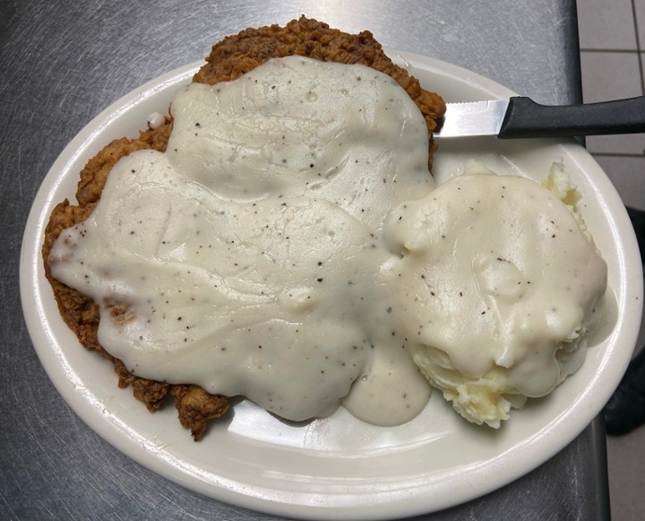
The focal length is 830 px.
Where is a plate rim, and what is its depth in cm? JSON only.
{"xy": [167, 466], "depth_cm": 38.7}
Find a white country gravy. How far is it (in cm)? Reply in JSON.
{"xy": [291, 249], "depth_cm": 37.6}
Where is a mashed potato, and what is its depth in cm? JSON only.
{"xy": [497, 287], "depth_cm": 36.7}
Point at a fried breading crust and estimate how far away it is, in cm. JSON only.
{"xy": [210, 73], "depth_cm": 40.5}
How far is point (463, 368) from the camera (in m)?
0.367
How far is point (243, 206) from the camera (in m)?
0.386
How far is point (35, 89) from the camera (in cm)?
50.0
